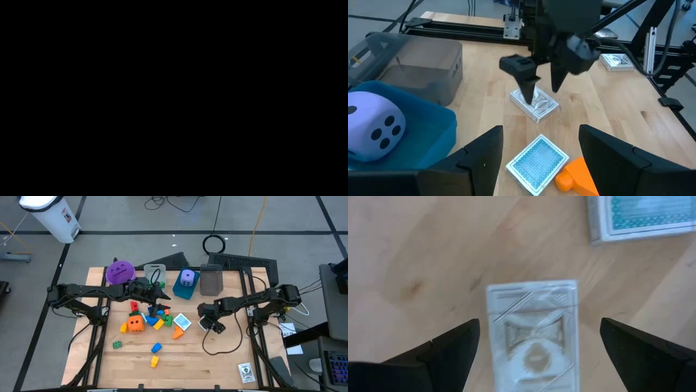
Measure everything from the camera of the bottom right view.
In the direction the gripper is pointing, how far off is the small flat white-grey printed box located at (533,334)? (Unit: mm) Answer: 17 mm.
